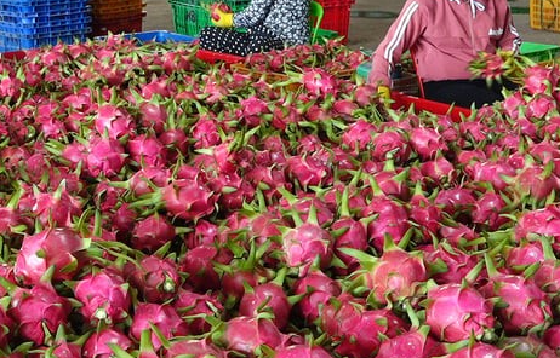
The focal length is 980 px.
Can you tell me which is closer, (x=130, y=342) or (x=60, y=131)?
(x=130, y=342)

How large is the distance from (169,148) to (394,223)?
2.41 ft

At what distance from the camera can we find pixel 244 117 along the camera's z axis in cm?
253

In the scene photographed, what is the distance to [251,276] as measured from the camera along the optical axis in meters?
1.61

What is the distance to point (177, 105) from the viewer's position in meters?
2.68

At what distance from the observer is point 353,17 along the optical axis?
9768 mm

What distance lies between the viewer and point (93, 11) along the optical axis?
7.35 m

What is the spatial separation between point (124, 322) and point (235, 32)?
13.3ft

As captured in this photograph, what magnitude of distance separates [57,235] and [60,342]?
0.21 meters

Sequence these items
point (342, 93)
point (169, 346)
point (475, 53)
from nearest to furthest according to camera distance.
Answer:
point (169, 346) < point (342, 93) < point (475, 53)

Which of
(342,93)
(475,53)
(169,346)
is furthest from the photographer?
(475,53)

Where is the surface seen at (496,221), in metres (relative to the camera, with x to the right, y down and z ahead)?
(0.43, 0.09, 1.95)

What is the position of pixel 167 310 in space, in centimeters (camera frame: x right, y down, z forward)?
(-17, 20, 146)

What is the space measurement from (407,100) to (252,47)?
2132 millimetres

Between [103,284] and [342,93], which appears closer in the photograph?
[103,284]

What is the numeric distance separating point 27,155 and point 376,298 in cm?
109

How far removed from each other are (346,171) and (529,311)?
2.38 feet

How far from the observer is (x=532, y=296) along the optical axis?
59.5 inches

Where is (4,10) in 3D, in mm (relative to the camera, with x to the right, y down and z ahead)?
(-1880, -1152, 6613)

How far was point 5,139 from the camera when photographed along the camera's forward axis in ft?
8.17

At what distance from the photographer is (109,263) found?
5.07 ft

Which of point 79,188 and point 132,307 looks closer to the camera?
point 132,307

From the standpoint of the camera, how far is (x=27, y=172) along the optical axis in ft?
7.16
